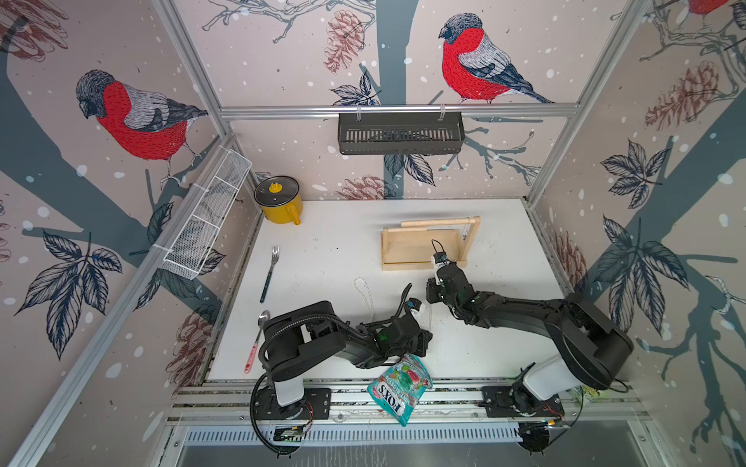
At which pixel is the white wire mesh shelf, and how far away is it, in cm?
(188, 252), 80.1 cm
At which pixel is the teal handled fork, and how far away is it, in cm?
(276, 250), 105.5 cm
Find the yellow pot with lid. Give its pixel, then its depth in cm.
(280, 199), 107.7 cm
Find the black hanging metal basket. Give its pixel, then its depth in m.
(376, 134), 1.077 m
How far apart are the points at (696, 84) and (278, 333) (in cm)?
93.8
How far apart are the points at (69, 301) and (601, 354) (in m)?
0.929
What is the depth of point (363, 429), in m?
0.716
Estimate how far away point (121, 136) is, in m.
0.626
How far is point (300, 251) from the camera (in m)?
1.066
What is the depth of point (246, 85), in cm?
89.5
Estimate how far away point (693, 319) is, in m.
0.592
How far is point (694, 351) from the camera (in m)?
0.602
